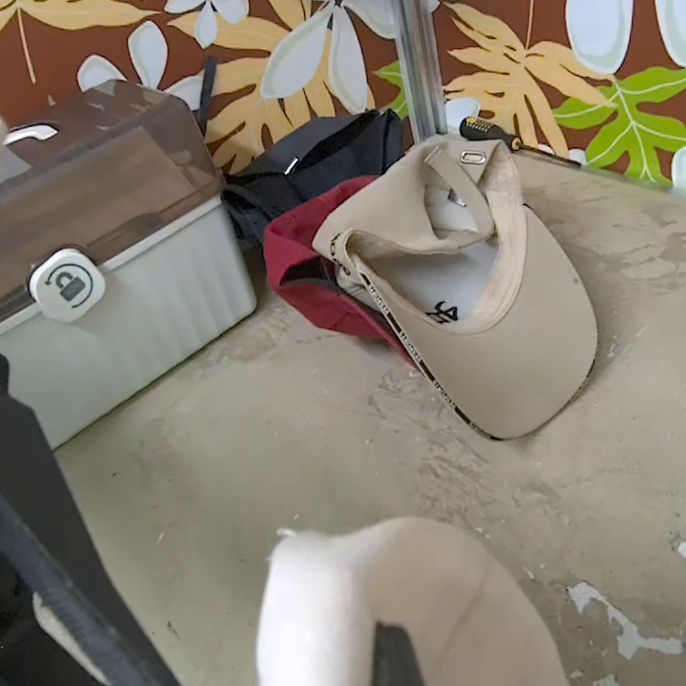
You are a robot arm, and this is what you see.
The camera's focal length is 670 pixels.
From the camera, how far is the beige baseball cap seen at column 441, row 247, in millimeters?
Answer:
That's 514 millimeters.
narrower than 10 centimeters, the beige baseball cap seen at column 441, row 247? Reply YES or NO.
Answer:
NO
